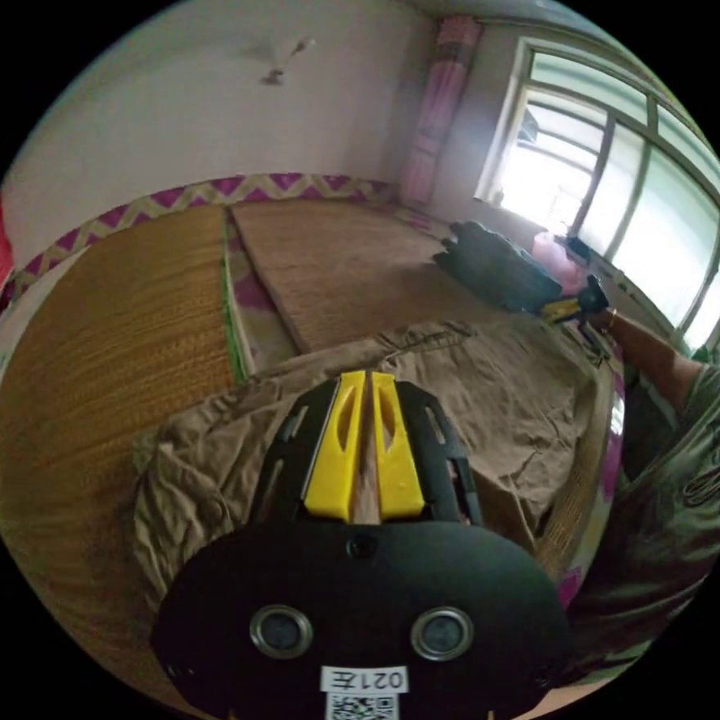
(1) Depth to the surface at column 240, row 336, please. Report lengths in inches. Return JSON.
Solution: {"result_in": 15.9}
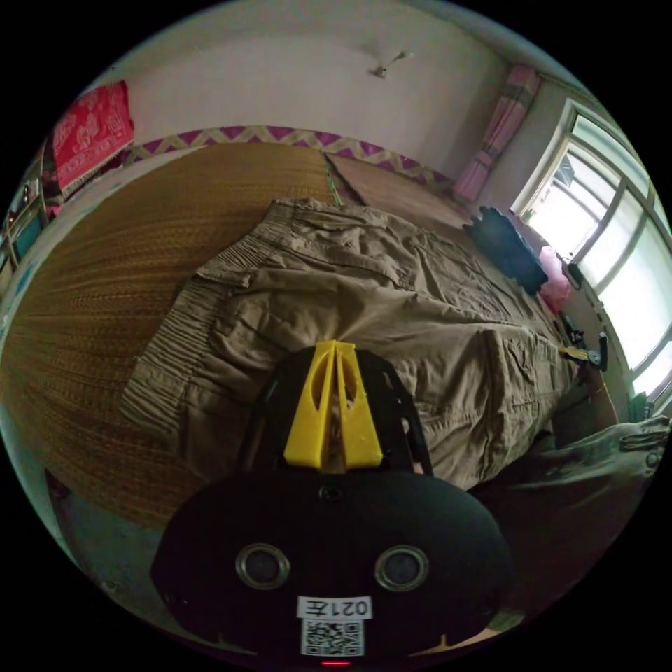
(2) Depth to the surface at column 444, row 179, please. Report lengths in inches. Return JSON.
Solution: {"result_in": 69.6}
